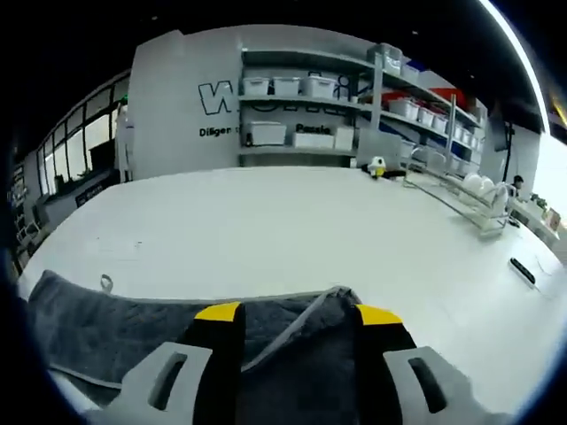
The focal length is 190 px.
Question: Can you tell how far the surface at (409, 116) is from the camera?
Answer: 1.814 meters

Question: Can you tell how far the surface at (295, 96) is from the camera?
Answer: 1.566 meters

Question: Can you tell how far the surface at (149, 269) is from the camera?
Answer: 0.225 meters

Question: Can you tell how far the surface at (380, 274) is from the camera?
Answer: 0.249 meters

Question: Can you tell how far the surface at (354, 196) is from the camera?
Answer: 0.532 meters

Question: Can you tell how far the surface at (164, 122) is from the camera?
Answer: 1.789 meters

Question: Looking at this photo, what's the depth of the surface at (269, 374)?
Answer: 0.124 meters

